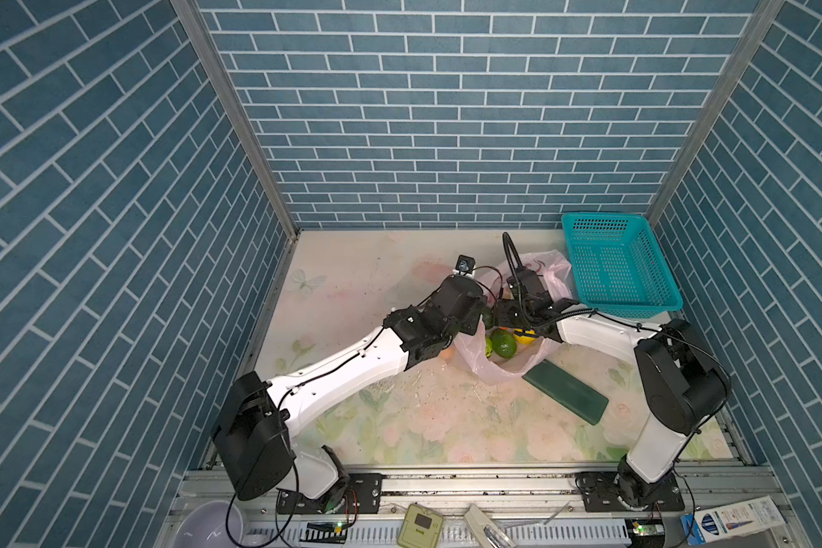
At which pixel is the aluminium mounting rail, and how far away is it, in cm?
(565, 481), 78.5 cm
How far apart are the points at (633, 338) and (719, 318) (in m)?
0.576
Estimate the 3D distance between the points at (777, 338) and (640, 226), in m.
0.467
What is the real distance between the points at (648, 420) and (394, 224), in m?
0.957
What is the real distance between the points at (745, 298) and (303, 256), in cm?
120.2
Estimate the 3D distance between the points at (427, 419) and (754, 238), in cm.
84.2
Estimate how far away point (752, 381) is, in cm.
82.9
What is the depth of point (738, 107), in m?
0.878
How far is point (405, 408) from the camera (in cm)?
86.4
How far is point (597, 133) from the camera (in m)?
1.016
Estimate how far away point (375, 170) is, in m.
1.101
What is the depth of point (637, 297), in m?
1.079
